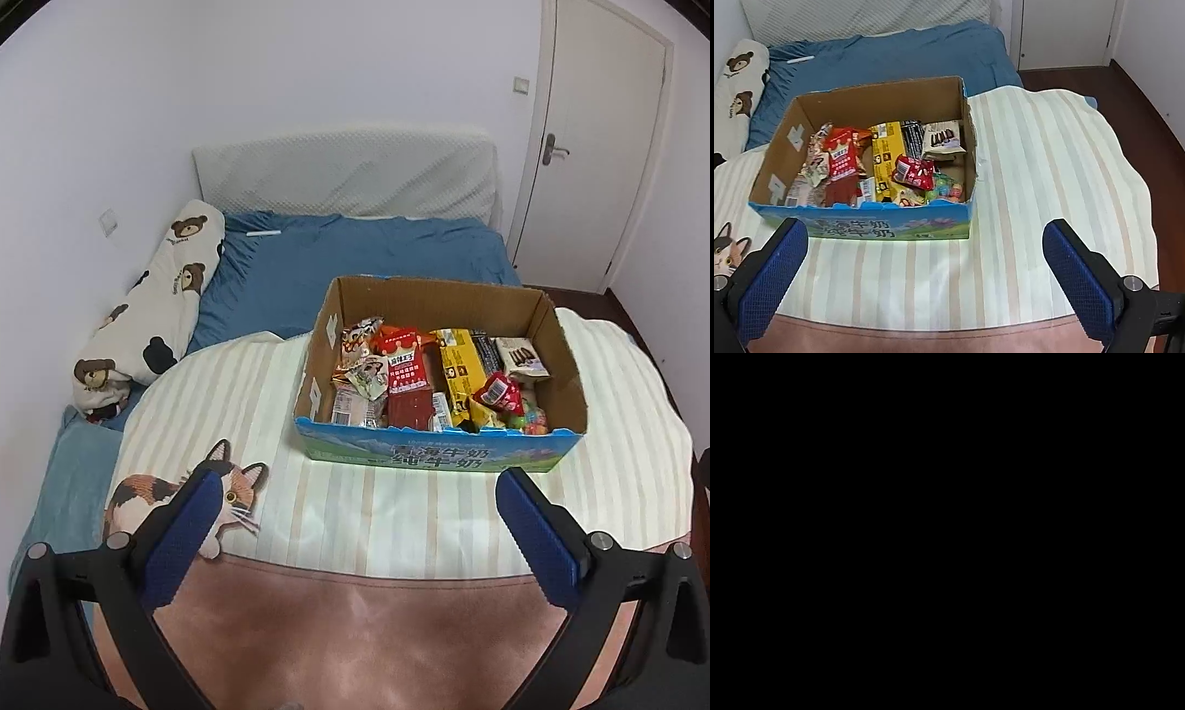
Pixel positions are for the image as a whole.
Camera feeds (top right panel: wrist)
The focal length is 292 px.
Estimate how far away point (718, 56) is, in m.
1.292
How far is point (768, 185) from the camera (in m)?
0.445
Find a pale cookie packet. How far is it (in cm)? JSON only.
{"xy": [944, 141], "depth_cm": 48.3}
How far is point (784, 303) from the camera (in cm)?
37.3
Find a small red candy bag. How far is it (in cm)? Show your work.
Pixel: (913, 172)
Opposite edges: (895, 169), (933, 177)
Apparent size = √((933 − 895)² + (177 − 169)²) = 39 px
Actual size ≈ 5.9 cm
Distance from the camera = focal length × actual size ÷ apparent size = 292 × 5.9 ÷ 39 = 44.2 cm
